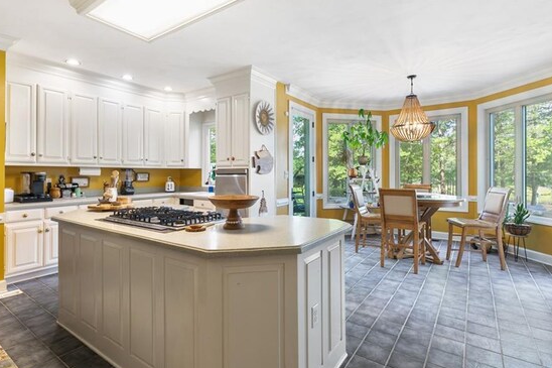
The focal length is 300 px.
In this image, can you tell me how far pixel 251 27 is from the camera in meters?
2.77

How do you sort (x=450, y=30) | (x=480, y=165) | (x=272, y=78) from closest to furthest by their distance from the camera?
1. (x=450, y=30)
2. (x=272, y=78)
3. (x=480, y=165)

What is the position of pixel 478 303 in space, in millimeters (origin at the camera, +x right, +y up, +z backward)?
(1885, -1114, -2964)

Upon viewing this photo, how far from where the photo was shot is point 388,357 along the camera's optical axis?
210 cm

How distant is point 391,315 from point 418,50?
276cm

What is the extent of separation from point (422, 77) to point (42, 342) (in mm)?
5132

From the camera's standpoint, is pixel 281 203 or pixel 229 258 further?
pixel 281 203

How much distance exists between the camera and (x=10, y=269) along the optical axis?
125 inches

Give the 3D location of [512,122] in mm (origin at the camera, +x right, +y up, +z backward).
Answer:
(3623, 953, -4826)

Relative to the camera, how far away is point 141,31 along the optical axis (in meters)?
2.66

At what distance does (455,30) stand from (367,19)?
36.6 inches

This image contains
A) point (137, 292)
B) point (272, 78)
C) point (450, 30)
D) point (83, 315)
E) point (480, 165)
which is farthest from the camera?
point (480, 165)

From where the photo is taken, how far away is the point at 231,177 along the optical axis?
13.3 ft

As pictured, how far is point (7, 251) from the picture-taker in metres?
3.14

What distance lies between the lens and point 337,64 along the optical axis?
3777 millimetres

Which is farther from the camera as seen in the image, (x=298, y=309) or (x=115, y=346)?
(x=115, y=346)

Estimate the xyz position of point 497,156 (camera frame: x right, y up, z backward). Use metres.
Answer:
(3.60, 0.45, -5.12)

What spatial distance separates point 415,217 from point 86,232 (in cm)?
348

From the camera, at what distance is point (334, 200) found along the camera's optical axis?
594 centimetres

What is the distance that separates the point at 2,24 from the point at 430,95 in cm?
594

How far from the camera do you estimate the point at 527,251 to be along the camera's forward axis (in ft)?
14.9

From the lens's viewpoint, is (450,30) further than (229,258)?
Yes

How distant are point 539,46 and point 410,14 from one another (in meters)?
1.90
